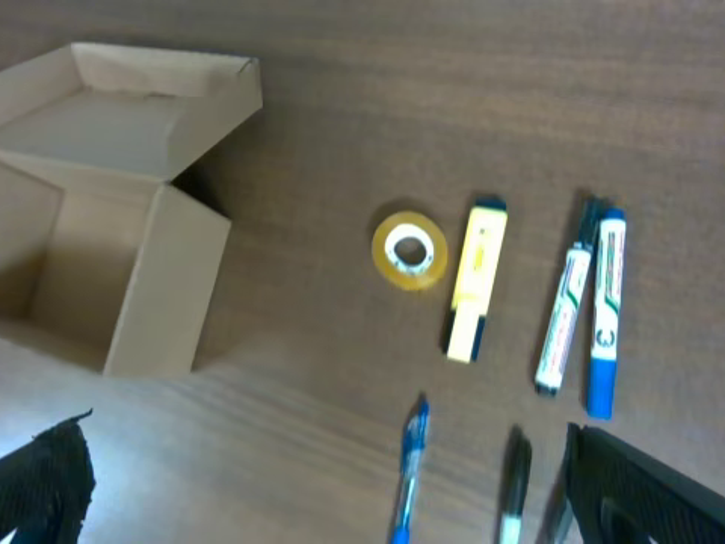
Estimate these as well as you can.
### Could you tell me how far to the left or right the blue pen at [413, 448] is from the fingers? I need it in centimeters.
5.6 centimeters to the right

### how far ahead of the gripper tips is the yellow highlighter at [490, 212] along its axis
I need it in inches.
roughly 10.5 inches

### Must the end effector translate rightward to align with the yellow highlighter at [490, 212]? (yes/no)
yes

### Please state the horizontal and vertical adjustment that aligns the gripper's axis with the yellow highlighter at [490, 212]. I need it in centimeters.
11.1 centimeters to the right and 3.7 centimeters down

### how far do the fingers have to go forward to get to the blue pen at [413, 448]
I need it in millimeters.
roughly 193 millimeters

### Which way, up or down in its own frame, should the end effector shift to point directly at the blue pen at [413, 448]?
down

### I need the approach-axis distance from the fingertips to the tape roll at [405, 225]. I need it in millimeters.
roughly 272 millimeters

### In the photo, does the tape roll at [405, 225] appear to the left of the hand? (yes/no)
no

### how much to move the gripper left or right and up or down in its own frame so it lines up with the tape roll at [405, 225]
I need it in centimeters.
5.2 centimeters to the right and 5.0 centimeters down

